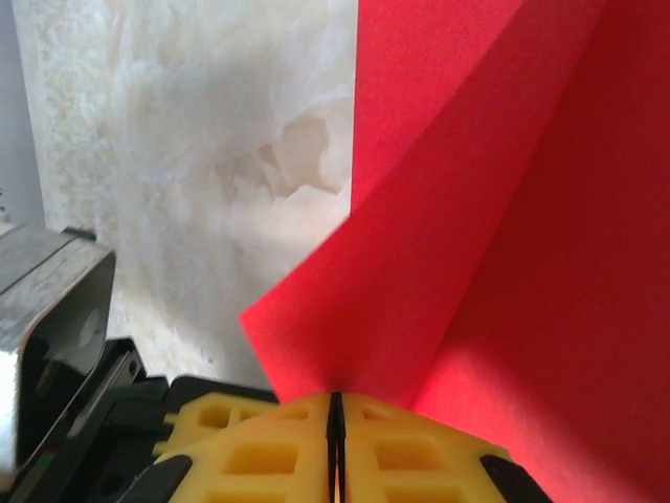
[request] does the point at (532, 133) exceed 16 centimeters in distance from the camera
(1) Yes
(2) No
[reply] (2)
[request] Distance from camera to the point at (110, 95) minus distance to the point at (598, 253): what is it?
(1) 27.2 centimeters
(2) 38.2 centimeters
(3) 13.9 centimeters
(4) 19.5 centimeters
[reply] (4)
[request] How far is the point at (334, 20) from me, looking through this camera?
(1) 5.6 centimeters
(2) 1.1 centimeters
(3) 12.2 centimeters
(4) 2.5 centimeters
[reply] (3)
